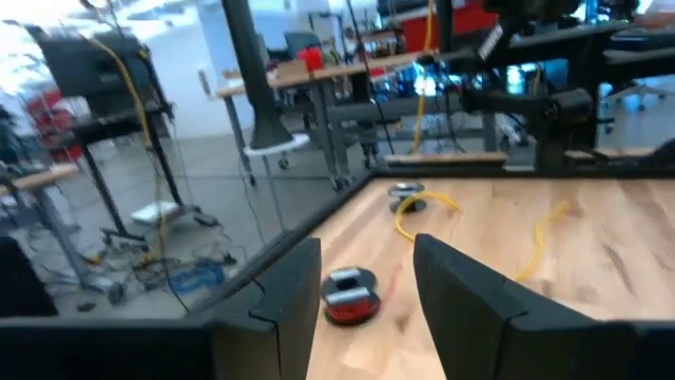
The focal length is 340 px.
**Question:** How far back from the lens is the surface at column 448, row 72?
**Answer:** Looks like 103.7 centimetres.

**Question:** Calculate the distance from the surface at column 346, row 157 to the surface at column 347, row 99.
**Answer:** Estimated: 52.8 centimetres.

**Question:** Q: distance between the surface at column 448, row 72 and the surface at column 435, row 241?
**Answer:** Roughly 105.8 centimetres.

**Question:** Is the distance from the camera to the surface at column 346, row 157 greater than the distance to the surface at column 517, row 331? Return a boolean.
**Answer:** True

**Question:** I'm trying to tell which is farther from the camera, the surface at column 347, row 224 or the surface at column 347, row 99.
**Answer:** That would be the surface at column 347, row 99.

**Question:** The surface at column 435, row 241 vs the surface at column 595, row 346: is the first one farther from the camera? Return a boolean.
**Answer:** True

